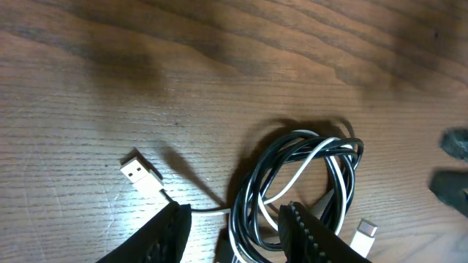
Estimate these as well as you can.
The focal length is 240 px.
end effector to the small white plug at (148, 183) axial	5.1 centimetres
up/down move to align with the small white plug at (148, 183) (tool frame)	down: 2.5 centimetres
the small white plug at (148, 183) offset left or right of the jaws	left: 5.5 centimetres
